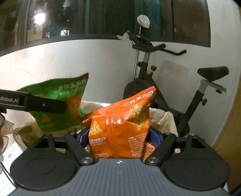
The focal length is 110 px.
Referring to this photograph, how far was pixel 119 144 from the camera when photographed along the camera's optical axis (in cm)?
10.3

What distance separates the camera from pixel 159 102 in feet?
3.06

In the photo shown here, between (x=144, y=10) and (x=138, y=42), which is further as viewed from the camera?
(x=144, y=10)

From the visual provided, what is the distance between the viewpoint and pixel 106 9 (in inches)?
41.02

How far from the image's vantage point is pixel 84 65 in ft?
3.36

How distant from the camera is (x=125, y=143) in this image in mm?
103

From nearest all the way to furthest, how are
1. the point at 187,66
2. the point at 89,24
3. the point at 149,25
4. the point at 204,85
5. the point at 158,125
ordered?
the point at 158,125 < the point at 204,85 < the point at 187,66 < the point at 89,24 < the point at 149,25

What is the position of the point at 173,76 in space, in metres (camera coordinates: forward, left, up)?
(1.026, -0.542, 0.229)

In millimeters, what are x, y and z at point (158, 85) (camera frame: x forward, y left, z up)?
(1215, -444, 160)

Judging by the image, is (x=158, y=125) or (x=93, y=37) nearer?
(x=158, y=125)

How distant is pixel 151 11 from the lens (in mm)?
1181

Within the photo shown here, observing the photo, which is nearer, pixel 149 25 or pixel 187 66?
pixel 187 66

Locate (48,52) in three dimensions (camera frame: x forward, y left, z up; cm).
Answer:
(77.6, 62.9, 40.9)

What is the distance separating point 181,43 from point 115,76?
2.659ft

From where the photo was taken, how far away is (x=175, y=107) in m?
1.08

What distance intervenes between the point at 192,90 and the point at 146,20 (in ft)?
3.26

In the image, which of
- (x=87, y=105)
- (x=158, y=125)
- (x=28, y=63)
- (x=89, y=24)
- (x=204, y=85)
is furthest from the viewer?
(x=89, y=24)

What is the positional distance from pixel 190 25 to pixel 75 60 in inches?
46.85

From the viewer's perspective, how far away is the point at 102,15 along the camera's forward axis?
104.7cm

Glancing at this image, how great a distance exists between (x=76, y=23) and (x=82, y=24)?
2.61 inches

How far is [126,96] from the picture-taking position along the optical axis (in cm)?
128.3

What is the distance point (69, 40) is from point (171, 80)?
1.07 metres

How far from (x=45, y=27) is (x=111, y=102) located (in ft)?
3.80
